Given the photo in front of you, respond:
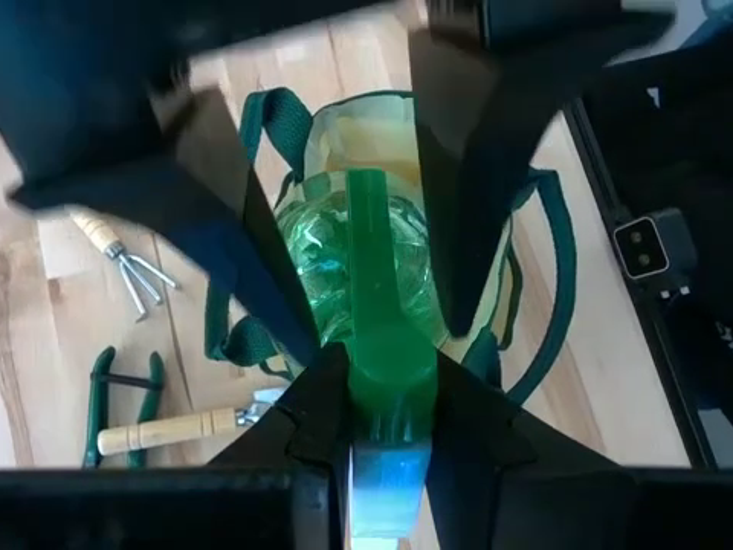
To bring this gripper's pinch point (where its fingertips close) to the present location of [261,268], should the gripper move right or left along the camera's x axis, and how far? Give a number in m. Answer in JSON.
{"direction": "left", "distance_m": 0.025}

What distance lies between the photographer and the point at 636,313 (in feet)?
1.37

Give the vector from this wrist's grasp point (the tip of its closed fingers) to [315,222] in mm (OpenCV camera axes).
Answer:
(-19, -35, 33)

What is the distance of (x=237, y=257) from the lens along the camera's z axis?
9.9 centimetres

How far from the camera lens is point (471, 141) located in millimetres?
94

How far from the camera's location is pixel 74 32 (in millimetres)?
68

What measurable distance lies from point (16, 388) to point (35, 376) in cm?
1.6

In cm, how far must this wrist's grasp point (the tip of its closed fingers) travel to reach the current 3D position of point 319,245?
4.6

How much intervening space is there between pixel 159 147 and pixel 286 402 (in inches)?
1.75

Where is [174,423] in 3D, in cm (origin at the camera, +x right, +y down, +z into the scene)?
(-13.5, 10.5, 33.8)

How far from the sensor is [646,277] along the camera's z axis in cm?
39.5

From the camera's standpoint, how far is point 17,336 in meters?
0.36

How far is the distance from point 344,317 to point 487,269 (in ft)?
0.13

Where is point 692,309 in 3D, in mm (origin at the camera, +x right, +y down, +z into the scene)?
(416, 44, 653)

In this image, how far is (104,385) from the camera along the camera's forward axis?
13.84 inches

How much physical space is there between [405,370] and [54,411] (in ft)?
1.22

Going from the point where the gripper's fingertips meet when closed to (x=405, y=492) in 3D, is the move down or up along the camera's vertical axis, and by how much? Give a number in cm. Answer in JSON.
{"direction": "down", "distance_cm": 2.1}

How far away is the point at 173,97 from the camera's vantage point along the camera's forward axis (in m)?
0.09

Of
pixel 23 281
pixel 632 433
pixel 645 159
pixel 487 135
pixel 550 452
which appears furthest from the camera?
pixel 645 159

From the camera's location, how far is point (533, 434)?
68 millimetres

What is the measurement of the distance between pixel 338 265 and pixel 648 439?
0.37 meters

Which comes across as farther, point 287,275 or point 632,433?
point 632,433

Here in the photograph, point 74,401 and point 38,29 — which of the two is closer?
point 38,29

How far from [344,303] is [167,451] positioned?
29.1cm

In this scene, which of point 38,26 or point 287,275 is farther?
point 287,275

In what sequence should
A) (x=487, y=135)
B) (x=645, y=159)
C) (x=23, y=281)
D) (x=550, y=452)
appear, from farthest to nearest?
(x=645, y=159) > (x=23, y=281) > (x=487, y=135) > (x=550, y=452)

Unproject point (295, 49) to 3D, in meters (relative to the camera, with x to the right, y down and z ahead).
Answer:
(-0.063, -0.198, 0.431)
